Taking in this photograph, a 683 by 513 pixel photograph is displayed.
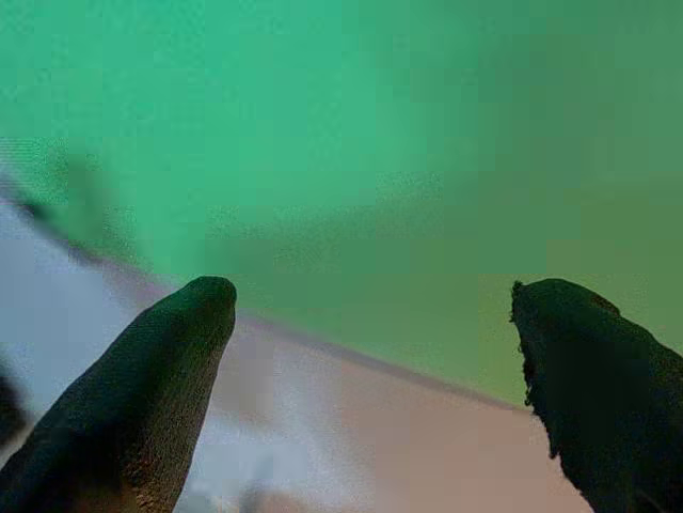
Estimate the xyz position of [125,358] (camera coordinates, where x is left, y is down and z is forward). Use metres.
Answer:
(0.035, 0.017, 0.070)

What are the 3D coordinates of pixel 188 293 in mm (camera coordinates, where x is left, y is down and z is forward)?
(35, 9, 98)

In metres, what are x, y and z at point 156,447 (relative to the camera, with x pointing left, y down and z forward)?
(0.027, 0.029, 0.064)

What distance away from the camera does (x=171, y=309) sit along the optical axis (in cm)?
8.6

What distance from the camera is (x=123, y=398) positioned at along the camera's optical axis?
60mm

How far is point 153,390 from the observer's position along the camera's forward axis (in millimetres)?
63

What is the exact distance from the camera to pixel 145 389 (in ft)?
0.20

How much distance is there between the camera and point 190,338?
7.4cm

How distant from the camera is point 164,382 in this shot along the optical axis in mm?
65

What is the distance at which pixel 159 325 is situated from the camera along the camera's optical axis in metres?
0.08

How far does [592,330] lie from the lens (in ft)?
0.25

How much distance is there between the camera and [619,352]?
0.07m
